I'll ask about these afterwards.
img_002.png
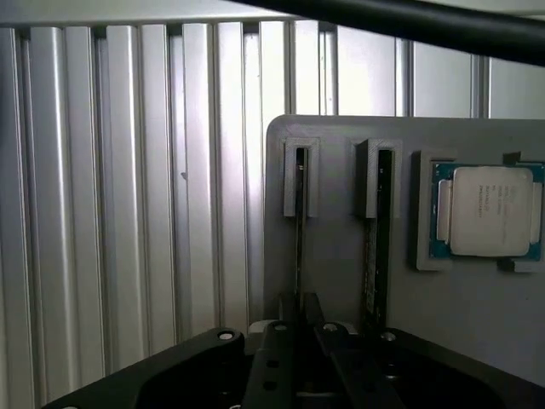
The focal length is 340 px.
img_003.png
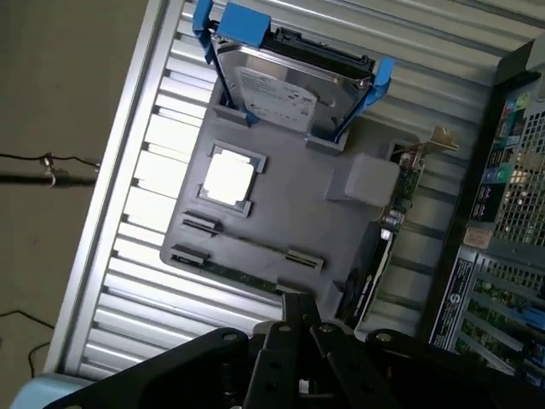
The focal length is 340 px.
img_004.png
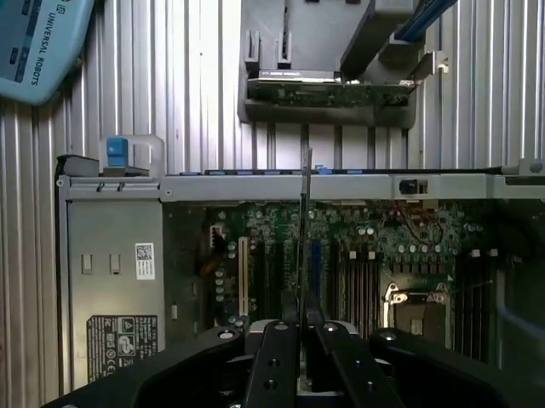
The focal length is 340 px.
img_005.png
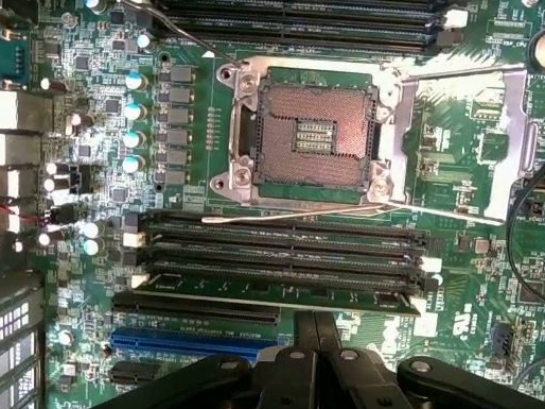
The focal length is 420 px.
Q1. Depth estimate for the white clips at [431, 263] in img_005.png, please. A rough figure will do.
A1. About 8 inches

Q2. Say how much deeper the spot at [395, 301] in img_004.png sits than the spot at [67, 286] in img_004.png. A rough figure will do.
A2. About 6 inches

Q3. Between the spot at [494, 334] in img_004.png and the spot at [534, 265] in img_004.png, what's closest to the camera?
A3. The spot at [534, 265] in img_004.png

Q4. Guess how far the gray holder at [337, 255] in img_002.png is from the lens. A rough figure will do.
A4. About 7 inches

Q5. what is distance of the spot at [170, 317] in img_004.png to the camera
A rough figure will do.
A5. About 10 inches

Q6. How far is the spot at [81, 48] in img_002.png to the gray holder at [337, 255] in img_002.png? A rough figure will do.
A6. About 7 inches

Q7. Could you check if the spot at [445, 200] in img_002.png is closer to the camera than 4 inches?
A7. No

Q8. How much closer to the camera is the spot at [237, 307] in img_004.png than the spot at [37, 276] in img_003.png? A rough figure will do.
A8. 35 inches

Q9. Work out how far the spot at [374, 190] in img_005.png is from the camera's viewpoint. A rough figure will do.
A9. About 8 inches

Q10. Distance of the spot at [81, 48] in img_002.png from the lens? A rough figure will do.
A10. About 7 inches

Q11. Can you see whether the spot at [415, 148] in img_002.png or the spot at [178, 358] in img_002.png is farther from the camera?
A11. The spot at [415, 148] in img_002.png

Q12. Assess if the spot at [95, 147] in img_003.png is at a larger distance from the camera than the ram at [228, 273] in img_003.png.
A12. Yes

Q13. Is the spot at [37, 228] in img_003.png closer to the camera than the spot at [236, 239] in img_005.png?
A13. No

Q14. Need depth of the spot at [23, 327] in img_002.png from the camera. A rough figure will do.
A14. About 7 inches

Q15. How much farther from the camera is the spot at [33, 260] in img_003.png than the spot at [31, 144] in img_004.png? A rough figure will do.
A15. 34 inches

